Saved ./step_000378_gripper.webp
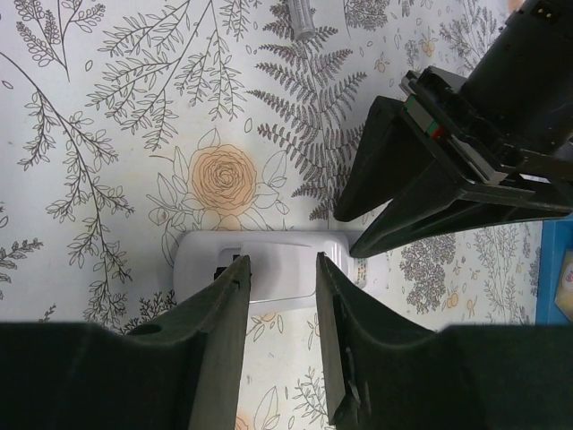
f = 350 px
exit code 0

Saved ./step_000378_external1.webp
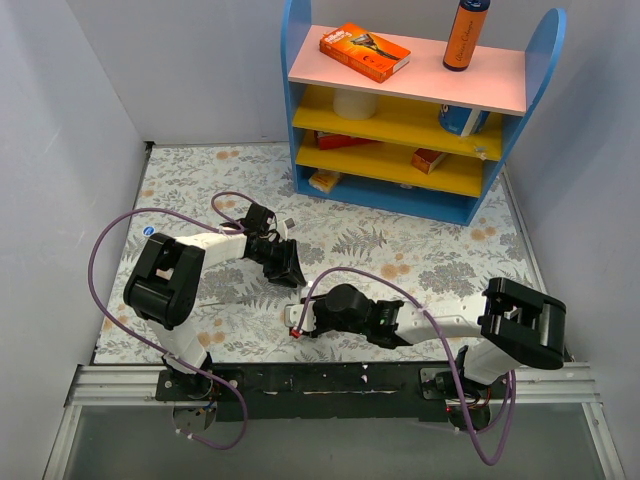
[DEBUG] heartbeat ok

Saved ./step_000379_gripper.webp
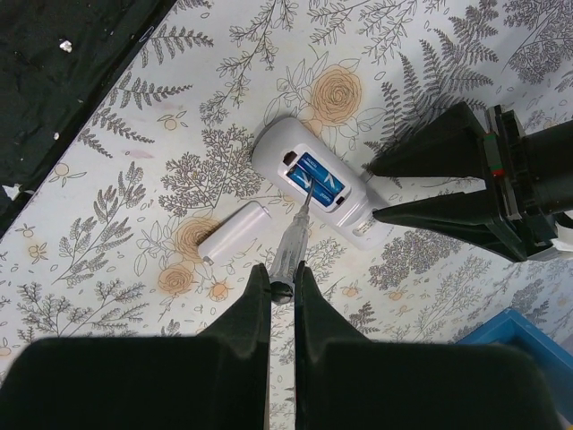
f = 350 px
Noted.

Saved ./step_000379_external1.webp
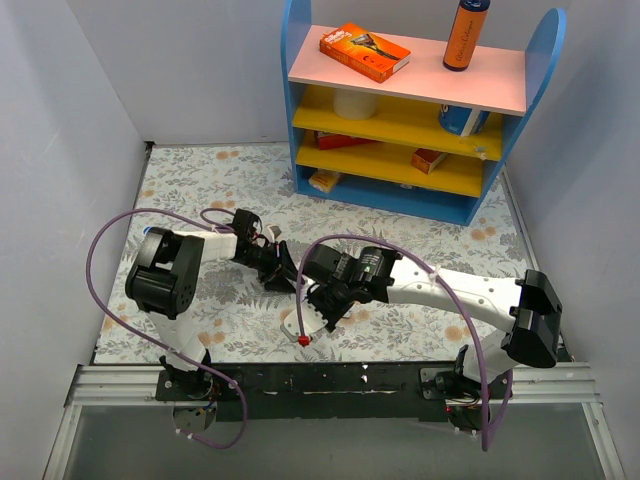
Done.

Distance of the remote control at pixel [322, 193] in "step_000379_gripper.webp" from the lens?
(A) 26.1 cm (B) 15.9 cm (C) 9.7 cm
A

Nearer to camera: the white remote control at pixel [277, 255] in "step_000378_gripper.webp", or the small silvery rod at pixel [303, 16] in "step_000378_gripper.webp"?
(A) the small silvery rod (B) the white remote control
B

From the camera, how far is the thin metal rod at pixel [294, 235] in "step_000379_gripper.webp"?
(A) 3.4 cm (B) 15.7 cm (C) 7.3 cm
B

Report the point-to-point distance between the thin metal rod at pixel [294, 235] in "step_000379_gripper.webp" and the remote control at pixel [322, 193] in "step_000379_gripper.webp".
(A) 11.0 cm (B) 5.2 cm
A

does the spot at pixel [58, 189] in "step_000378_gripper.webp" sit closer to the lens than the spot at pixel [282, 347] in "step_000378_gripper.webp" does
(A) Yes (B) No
A

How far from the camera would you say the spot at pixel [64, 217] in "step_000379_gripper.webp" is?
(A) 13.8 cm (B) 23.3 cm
B

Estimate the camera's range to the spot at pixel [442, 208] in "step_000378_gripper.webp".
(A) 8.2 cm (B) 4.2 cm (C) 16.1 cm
C

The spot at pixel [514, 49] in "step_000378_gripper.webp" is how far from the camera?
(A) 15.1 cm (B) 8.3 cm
A

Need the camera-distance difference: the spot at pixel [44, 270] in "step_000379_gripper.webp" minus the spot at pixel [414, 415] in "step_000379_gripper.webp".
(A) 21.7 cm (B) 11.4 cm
A

